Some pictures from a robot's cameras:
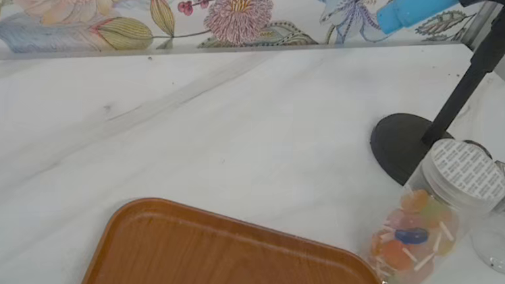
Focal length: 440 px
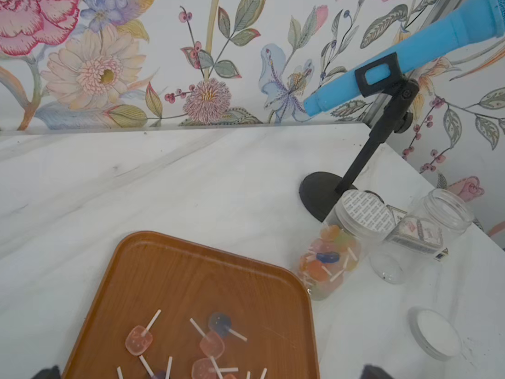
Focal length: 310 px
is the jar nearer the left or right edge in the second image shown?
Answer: right
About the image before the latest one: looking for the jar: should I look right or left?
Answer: right
